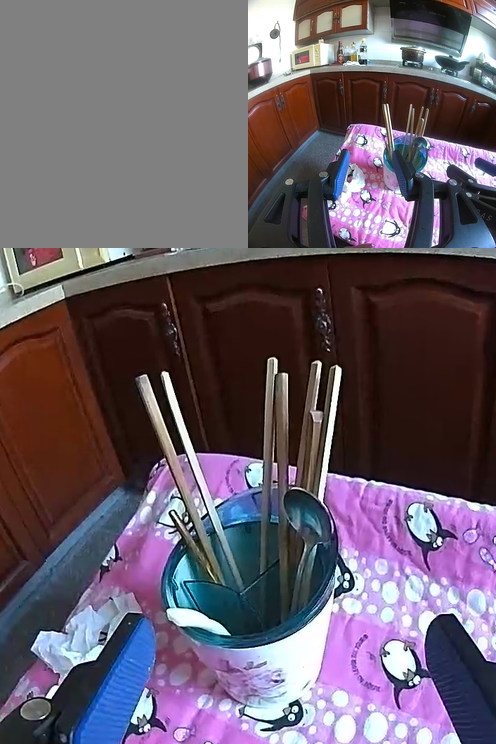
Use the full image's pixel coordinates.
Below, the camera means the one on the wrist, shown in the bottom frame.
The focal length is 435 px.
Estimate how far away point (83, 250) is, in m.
1.134
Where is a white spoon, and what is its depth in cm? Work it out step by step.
Location: (199, 619)
Endpoints: (166, 613), (222, 625)
Size in the image = sqrt((222 - 166)**2 + (625 - 613)**2) = 57 px
Physical size ~ 3.5 cm
Depth = focal length * physical size / size in the image = 435 * 3.5 / 57 = 26.7 cm
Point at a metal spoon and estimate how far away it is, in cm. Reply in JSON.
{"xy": [306, 519], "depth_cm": 28.2}
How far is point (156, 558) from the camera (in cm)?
45.5
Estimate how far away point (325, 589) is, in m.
0.260
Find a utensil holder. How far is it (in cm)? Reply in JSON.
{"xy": [259, 642], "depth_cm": 24.8}
